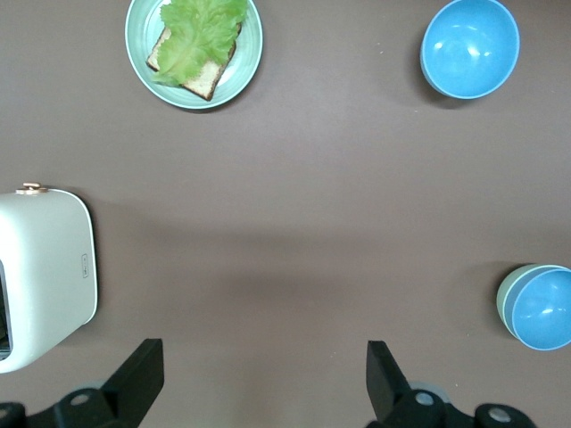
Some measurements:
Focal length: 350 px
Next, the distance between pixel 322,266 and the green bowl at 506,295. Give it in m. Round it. 0.30
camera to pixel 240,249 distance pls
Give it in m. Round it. 0.57
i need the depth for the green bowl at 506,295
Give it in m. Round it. 0.55
